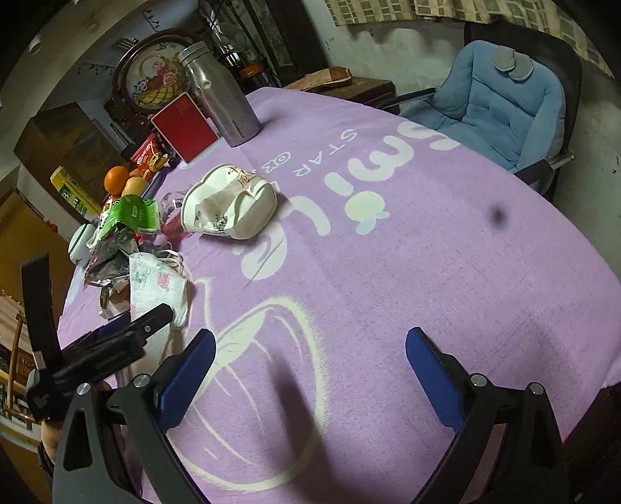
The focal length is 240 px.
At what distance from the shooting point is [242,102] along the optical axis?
1.055ft

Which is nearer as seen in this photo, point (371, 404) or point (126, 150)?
point (371, 404)

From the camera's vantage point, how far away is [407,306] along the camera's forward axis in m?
0.128

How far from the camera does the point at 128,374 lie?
0.186 meters

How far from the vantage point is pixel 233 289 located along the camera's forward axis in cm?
19.0

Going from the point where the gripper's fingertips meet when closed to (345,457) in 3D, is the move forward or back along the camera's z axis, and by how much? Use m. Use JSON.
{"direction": "back", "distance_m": 0.034}

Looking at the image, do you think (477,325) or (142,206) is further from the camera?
(142,206)

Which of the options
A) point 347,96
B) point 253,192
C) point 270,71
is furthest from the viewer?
point 270,71

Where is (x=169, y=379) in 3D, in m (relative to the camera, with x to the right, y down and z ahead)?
(-0.051, 0.041, 0.067)

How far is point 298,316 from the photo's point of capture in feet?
0.504

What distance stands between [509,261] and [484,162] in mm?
97

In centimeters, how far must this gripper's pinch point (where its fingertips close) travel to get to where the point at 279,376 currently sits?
4.0

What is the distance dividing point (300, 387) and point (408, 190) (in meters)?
0.160

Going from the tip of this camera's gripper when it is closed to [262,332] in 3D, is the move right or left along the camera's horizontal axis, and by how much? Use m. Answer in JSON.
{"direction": "left", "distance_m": 0.034}

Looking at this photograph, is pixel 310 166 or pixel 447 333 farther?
pixel 310 166

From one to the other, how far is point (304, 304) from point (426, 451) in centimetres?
11.8

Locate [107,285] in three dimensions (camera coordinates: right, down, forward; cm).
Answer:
(-23.2, 2.5, 19.8)

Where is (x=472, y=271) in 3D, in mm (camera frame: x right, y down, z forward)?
(96, 5, 119)

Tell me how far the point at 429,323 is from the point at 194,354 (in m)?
0.118

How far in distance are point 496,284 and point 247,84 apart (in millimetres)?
3539

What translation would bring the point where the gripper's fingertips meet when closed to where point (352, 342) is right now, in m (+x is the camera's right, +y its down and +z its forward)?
(0.023, 0.008, 0.001)

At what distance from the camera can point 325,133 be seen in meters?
0.266

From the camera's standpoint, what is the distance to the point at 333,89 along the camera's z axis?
109.8 centimetres

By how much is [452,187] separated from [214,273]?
217mm

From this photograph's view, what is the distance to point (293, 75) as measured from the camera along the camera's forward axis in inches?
53.52

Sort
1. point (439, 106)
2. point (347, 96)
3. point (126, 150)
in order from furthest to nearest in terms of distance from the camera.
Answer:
point (126, 150) > point (347, 96) > point (439, 106)

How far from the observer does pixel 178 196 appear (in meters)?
0.250
